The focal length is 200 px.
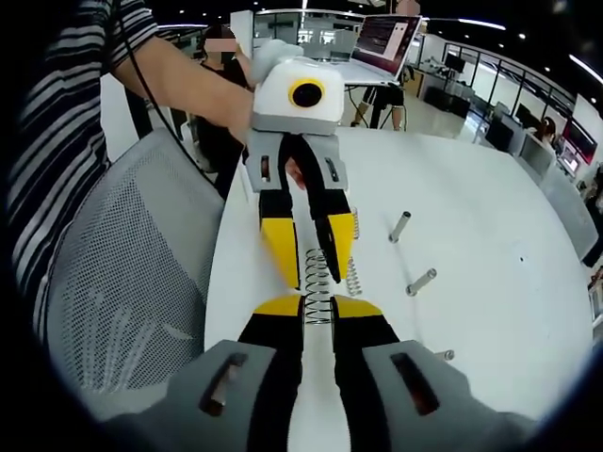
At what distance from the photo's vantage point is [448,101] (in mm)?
3302

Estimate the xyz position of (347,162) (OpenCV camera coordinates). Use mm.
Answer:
(84, -124, 440)

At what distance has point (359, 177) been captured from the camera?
40.1 cm

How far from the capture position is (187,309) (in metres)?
0.20

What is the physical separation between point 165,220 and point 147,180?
0.06 meters

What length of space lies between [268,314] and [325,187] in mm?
103

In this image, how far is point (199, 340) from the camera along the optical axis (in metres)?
0.20

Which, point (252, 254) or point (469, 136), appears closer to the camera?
point (252, 254)

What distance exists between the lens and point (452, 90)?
3.09 metres

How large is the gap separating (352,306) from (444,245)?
0.934 feet

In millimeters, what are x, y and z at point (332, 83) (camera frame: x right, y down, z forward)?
(16, -99, 123)

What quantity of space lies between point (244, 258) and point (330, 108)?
215 millimetres

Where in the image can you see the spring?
[317,275]

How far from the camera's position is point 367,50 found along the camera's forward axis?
53.6 centimetres

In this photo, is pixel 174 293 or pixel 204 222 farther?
pixel 204 222

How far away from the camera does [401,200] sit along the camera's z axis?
362 mm

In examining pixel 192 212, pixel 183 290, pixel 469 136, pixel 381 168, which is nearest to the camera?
pixel 183 290

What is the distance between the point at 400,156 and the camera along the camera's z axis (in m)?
0.48
